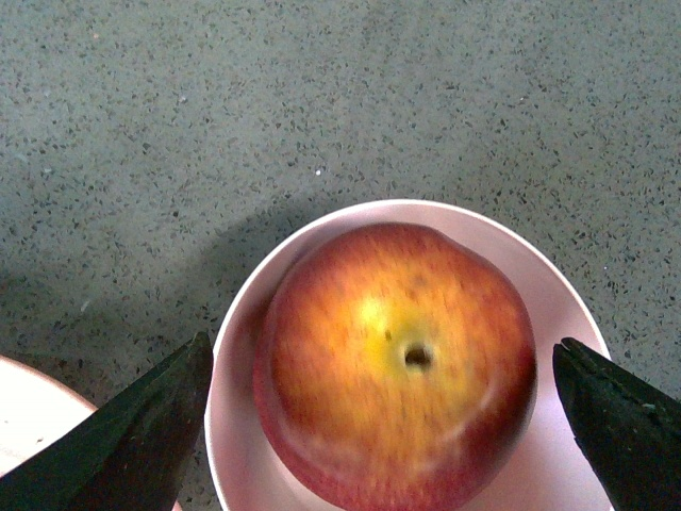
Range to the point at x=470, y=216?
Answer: 12.9cm
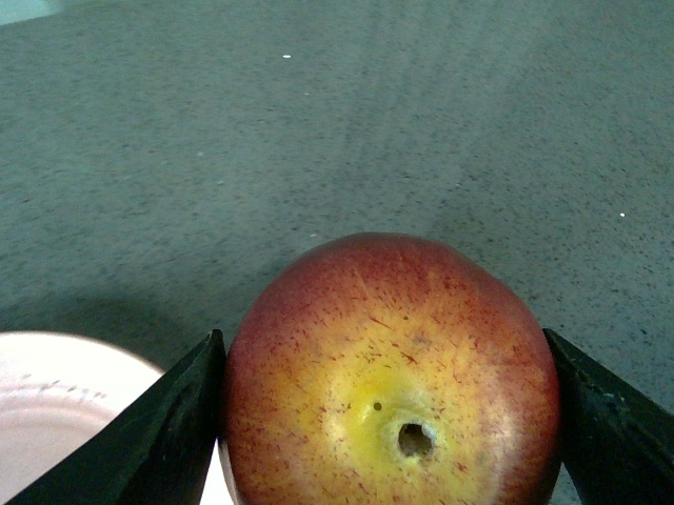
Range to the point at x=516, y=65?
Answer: 37.7cm
